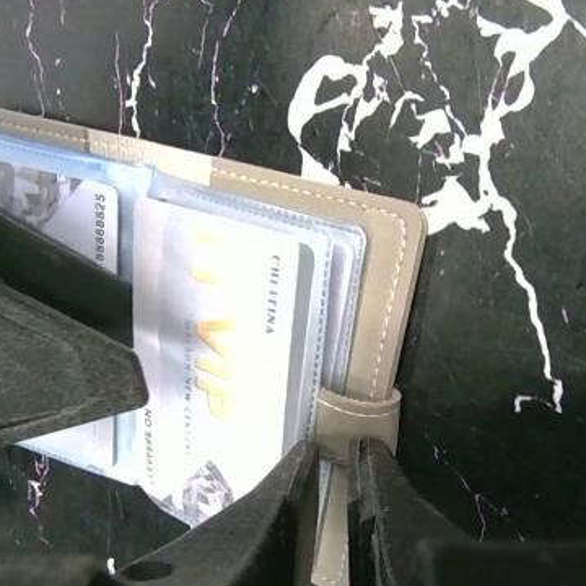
Under 90 millimeters from my fingertips to the whitish credit card at 215,279? Write 1 for yes and 0 for no.
Answer: 1
how far ahead along the gripper direction is the card holder at 363,406
A rough figure will do.
Answer: Approx. 6 millimeters.
State the lateral offset of the card holder at 363,406 with respect to the gripper tips. A rough figure will do.
Answer: 7 millimeters to the right.
